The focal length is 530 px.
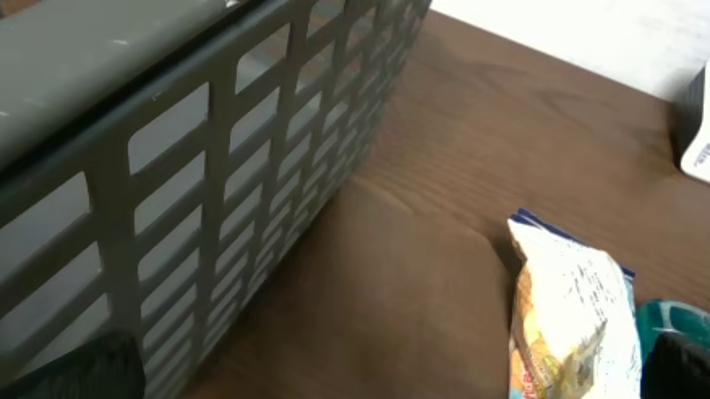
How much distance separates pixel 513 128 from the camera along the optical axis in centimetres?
51.7

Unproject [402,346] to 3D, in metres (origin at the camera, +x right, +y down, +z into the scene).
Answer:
(0.031, 0.094, 0.340)

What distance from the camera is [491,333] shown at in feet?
1.181

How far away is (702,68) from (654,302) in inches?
12.59

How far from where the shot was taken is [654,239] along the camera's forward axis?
0.457 m

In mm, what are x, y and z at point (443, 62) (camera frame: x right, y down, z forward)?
(98, -151, 569)

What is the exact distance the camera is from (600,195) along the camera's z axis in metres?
0.479

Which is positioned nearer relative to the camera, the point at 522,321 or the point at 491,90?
the point at 522,321

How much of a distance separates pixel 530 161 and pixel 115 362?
45.3cm

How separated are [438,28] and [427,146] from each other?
21.7cm

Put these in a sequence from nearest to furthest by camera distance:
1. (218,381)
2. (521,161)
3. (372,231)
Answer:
(218,381)
(372,231)
(521,161)

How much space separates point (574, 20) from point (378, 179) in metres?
0.354

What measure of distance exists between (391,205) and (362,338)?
0.117 metres

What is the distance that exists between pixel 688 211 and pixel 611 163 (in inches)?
3.35

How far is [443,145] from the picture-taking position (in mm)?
478

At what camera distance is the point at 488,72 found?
57.6cm

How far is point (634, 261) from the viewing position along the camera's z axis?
43.4 centimetres

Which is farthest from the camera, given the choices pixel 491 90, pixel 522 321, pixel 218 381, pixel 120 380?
pixel 491 90

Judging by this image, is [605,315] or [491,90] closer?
[605,315]

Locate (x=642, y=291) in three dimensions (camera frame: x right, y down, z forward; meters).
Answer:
(0.234, 0.074, 0.414)

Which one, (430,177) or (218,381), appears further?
(430,177)

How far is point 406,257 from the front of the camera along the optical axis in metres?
0.387

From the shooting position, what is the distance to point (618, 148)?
1.752 feet
